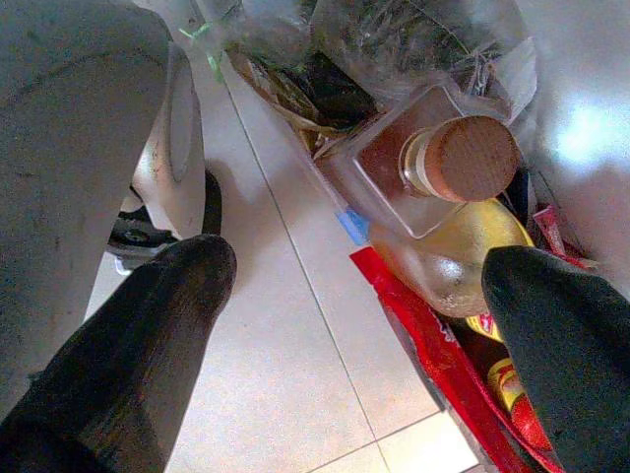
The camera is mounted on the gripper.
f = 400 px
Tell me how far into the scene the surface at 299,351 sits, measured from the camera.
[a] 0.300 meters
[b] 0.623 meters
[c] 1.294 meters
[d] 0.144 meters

[b] 0.623 meters

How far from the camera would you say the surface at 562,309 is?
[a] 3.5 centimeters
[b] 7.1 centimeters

[b] 7.1 centimeters

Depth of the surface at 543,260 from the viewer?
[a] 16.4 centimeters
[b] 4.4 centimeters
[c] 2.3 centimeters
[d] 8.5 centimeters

[d] 8.5 centimeters

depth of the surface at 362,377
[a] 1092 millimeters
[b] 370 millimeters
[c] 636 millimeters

[c] 636 millimeters

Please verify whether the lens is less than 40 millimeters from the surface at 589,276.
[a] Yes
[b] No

[b] No

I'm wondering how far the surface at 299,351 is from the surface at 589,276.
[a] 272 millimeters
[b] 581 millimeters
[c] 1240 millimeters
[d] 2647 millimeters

[b] 581 millimeters

